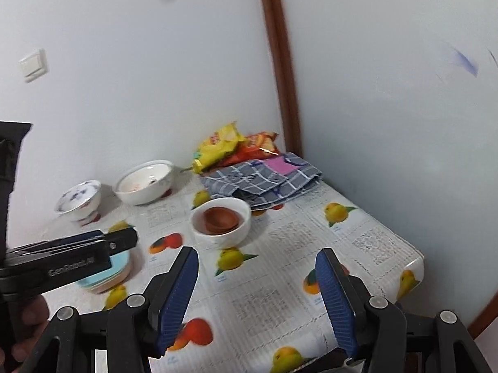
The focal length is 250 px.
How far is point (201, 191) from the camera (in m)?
0.688
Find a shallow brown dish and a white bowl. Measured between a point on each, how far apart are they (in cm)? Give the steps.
Shallow brown dish: pixel (221, 220), depth ≈ 50.4 cm
White bowl: pixel (235, 237), depth ≈ 46.0 cm
Gap across the image ≈ 4.0 cm
Depth gap = 50.4 - 46.0 = 4.4 cm
Total distance = √(gap across the image² + depth gap²) = √(4.0² + 4.4²) = 5.9 cm
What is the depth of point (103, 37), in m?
0.559
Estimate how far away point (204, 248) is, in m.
0.504
